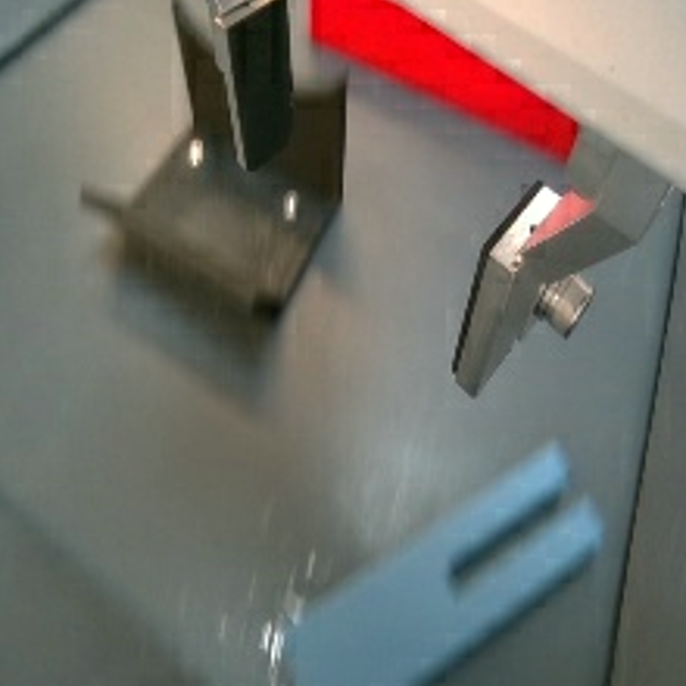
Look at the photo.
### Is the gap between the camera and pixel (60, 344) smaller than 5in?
Nope.

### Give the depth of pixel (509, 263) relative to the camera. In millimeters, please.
Approx. 104mm.

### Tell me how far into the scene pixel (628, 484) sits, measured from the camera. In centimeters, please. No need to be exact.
Approx. 26cm.

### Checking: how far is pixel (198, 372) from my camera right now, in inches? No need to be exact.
Approx. 11in.

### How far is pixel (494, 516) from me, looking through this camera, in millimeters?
Approx. 231mm.

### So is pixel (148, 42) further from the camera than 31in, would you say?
Nope.

